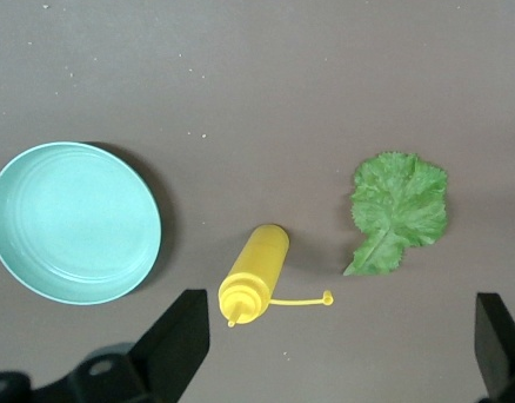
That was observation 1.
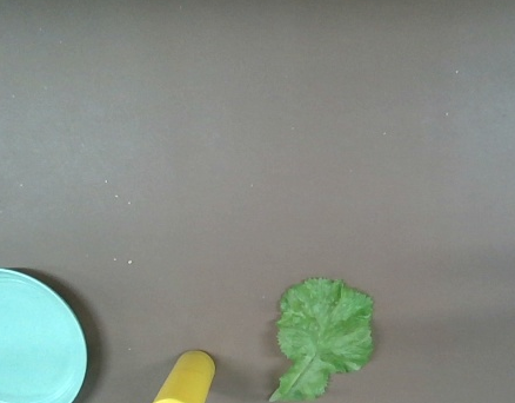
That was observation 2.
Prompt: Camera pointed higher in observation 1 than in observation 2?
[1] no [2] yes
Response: 1

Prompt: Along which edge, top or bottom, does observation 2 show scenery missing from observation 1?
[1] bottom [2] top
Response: 2

